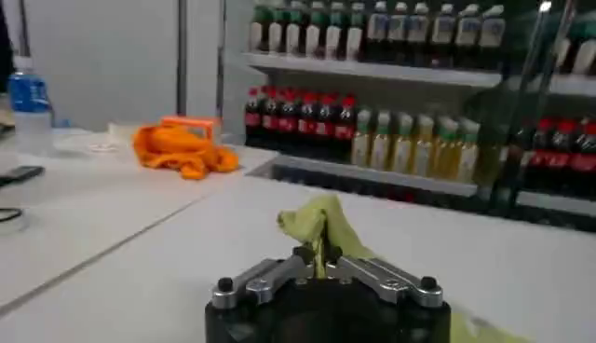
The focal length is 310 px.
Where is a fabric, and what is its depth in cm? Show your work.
Pixel: (169, 148)
Edges: (134, 137), (237, 168)
Span in the image = sqrt((237 - 134)^2 + (168 - 137)^2) = 108 px
Real span: about 23.6 cm
Distance = focal length * real span / span in the image = 310 * 23.6 / 108 = 67.7 cm
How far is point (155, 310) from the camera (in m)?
0.266
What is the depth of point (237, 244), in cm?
39.0
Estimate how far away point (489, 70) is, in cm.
99.0
